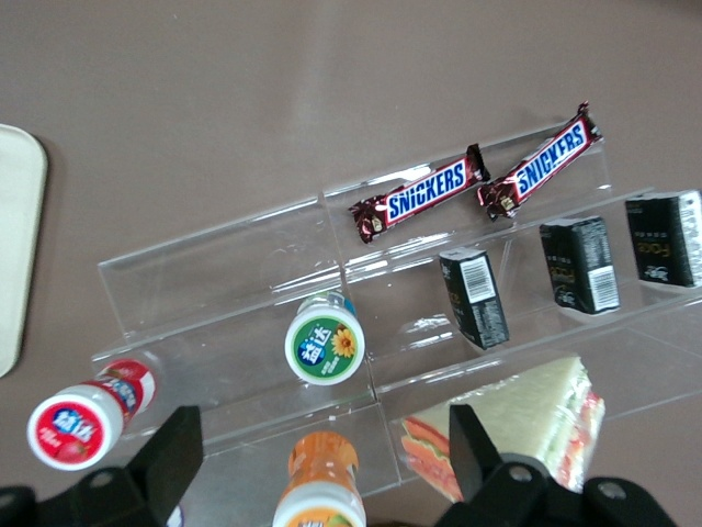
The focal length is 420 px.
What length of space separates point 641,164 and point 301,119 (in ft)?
1.223

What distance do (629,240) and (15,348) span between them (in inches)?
25.25

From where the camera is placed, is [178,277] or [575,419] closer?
[575,419]

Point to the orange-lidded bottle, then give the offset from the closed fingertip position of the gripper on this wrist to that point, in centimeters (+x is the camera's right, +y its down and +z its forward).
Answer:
(321,490), offset (-1.0, 7.8, 8.9)

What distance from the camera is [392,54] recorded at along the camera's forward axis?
1.446 feet

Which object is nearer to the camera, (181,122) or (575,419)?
(575,419)

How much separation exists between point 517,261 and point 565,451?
0.239 meters

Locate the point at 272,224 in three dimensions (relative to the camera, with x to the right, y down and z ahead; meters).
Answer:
(-0.088, -0.042, 0.449)

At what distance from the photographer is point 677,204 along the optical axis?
322 millimetres

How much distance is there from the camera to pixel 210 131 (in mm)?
439

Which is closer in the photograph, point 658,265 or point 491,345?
point 491,345

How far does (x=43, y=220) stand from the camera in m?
0.439

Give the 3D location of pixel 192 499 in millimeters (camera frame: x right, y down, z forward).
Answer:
(-128, 185, 329)

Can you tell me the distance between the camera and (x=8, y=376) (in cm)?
45.1

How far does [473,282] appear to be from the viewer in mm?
319

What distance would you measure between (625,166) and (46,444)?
58.2 centimetres

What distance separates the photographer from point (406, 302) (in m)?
0.459

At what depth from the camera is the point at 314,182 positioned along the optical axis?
448 millimetres
